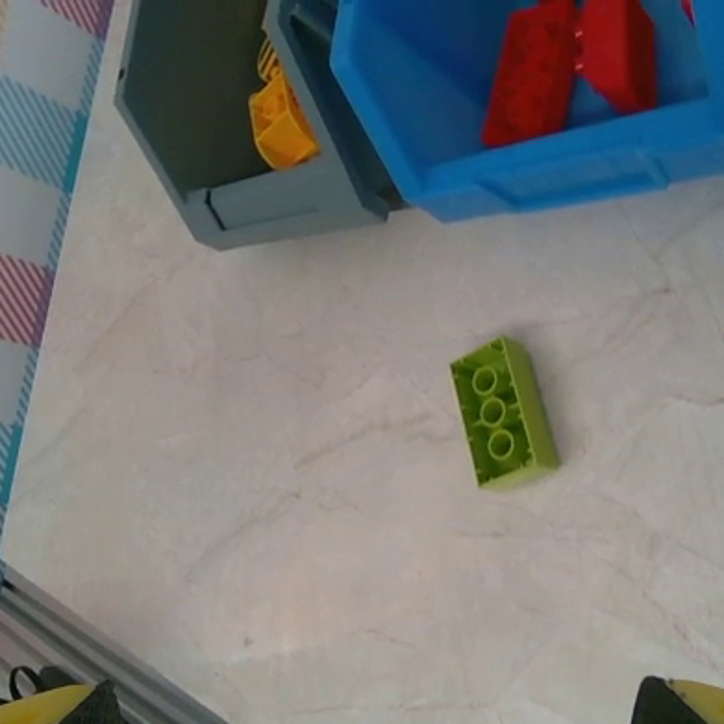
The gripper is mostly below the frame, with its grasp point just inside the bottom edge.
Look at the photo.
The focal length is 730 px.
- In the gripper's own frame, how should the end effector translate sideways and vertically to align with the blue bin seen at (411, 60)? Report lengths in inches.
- right by 0.8 inches / up by 3.4 inches
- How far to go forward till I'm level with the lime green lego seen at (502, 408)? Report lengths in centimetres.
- 23.2 centimetres
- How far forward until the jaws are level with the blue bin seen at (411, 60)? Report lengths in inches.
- 12.1 inches
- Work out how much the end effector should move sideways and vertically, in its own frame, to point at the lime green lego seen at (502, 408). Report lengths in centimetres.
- right by 6.0 centimetres / down by 5.6 centimetres
